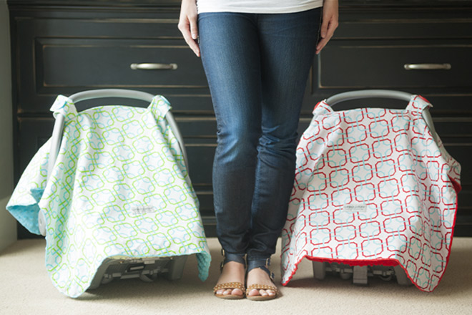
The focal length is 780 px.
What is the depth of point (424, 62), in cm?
312.2
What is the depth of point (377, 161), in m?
2.532
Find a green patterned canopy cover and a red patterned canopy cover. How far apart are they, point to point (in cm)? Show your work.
Green patterned canopy cover: at (111, 192), depth ≈ 242.4 cm
Red patterned canopy cover: at (372, 194), depth ≈ 247.8 cm
Difference across the image ≈ 81.8 cm
Depth difference = 247.8 − 242.4 = 5.4 cm
Distance = √(difference across the image² + depth difference²) = √(81.8² + 5.4²) = 82.0 cm
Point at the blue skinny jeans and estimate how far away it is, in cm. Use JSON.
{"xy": [256, 120], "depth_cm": 232.5}
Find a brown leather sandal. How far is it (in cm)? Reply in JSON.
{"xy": [229, 284], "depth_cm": 235.8}
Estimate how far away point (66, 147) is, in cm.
247.5
